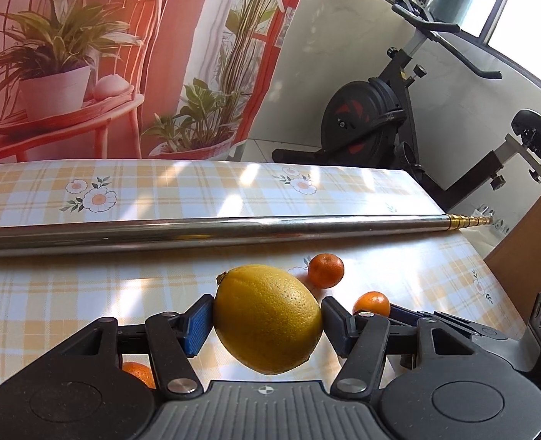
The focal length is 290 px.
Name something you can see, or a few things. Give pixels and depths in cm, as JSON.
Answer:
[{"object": "lemon", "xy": [268, 319], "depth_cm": 12.2}, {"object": "table", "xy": [426, 273], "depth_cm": 35.3}]

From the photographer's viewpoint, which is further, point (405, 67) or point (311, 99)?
point (311, 99)

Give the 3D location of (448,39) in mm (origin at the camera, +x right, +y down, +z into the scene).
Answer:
(832, -855, 952)

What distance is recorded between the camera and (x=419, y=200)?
51.6 cm

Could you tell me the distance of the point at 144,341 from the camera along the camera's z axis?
0.282ft

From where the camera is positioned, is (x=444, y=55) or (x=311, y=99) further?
(x=311, y=99)

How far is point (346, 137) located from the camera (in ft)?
4.108

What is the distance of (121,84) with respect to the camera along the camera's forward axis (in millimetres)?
483

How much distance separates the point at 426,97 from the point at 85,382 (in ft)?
4.881

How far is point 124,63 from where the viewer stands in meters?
0.454

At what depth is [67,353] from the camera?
0.062 meters

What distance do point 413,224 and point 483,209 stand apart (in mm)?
446

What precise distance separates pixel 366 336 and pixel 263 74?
0.927 metres

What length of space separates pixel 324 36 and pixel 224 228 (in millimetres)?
1308

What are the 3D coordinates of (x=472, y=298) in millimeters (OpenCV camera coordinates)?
(309, 116, 348)

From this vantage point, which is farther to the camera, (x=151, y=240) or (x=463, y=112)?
(x=463, y=112)

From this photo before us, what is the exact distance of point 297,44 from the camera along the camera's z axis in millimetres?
1164

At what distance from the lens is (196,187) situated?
33.5 centimetres
